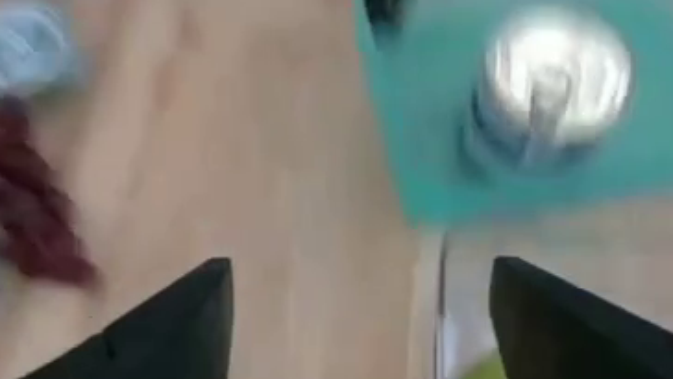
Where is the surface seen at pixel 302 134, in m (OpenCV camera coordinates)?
(-0.024, -0.038, 0.408)

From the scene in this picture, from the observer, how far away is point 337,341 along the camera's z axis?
34.9 cm

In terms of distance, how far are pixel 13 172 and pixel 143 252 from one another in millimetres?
90

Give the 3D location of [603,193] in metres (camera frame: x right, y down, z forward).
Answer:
(0.172, 0.002, 0.394)

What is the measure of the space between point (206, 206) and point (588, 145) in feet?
0.761

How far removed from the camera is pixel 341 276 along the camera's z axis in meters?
0.366

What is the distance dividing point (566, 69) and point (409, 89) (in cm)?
11.7

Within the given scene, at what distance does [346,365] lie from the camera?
34.3 cm

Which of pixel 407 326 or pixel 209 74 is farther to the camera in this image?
pixel 209 74

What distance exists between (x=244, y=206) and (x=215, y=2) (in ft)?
0.577

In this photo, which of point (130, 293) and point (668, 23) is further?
point (668, 23)

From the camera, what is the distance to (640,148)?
40.9cm

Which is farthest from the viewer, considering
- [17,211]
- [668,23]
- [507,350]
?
[668,23]

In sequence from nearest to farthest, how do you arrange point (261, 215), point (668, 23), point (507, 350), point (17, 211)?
point (507, 350) → point (17, 211) → point (261, 215) → point (668, 23)

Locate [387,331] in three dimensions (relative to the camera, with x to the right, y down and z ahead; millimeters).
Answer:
(29, 83, 352)

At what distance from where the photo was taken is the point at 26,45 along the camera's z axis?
1.275 feet

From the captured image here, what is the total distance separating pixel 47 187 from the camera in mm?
352

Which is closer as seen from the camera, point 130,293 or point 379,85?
point 130,293

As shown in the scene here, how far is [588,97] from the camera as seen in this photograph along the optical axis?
12.85 inches

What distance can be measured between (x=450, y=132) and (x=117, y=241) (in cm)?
23.0

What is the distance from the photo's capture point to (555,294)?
87 mm

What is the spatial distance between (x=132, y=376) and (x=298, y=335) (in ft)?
0.967

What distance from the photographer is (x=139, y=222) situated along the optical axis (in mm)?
377
